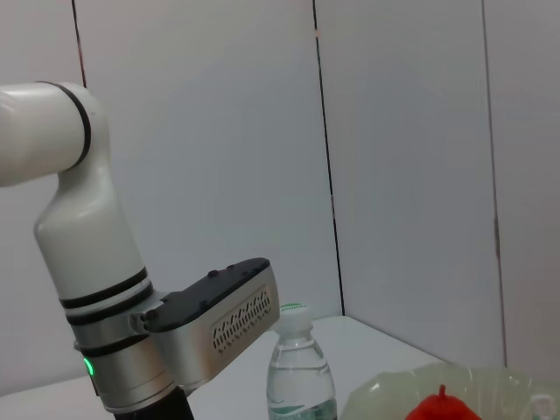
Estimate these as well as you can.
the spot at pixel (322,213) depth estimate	99 centimeters.
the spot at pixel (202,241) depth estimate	91 centimeters.
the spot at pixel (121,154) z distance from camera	85 centimeters.
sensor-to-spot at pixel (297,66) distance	95 centimeters.
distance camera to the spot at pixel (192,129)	89 centimeters.
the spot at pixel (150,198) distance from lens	87 centimeters.
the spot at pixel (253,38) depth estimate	92 centimeters.
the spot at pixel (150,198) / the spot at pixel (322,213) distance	31 centimeters.
